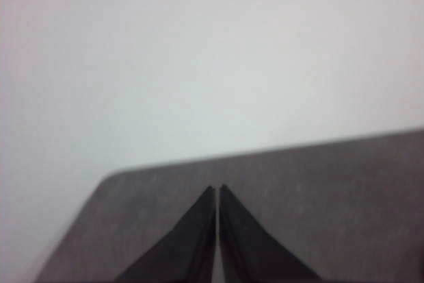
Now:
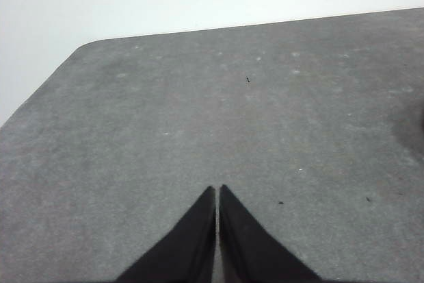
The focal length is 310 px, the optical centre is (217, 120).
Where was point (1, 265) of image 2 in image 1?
out of view
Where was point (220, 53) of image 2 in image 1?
hidden
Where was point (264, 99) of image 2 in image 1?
hidden
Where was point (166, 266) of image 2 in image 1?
on the gripper
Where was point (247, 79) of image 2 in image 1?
hidden
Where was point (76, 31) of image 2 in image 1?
[98, 169]
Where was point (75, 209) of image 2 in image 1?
out of view
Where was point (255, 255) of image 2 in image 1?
on the gripper
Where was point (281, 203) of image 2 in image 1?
out of view
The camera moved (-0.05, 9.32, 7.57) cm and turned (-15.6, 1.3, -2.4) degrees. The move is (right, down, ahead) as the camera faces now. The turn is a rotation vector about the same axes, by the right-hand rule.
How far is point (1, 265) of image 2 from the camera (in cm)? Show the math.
In image 1: out of view, so can't triangulate
Estimated depth ≈ 23.7 cm
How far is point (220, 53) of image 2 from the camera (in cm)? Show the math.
In image 1: hidden, so can't triangulate
Estimated depth ≈ 57.4 cm
